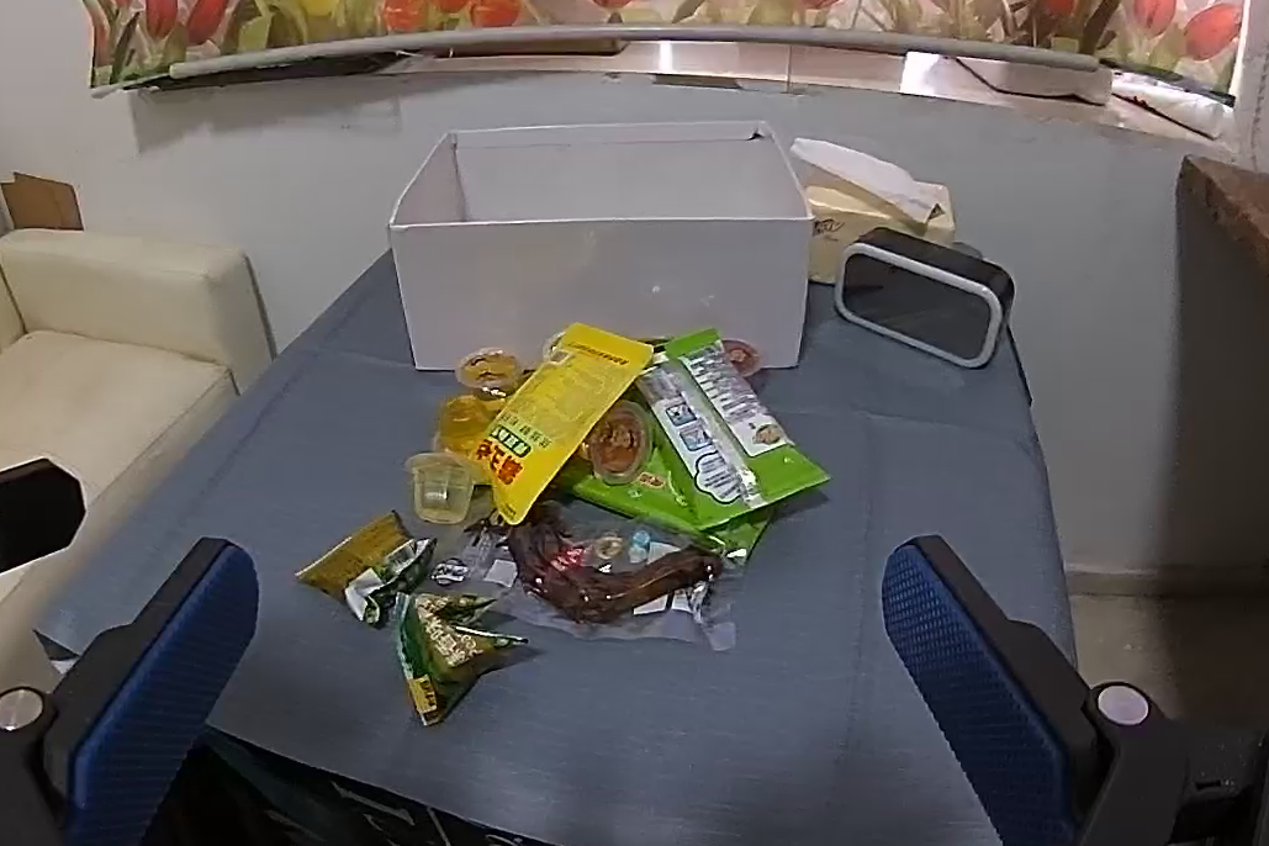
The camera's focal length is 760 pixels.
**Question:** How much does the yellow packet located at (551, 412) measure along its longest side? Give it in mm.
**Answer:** It comes to about 117 mm.

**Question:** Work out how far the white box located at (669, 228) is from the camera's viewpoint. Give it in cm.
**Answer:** I'd estimate 48.2 cm.

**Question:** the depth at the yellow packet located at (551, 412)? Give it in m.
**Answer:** Depth: 0.438 m.

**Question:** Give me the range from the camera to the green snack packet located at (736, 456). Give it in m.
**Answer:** Close to 0.414 m.

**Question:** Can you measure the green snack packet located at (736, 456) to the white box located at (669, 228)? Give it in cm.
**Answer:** Looks like 15.5 cm.

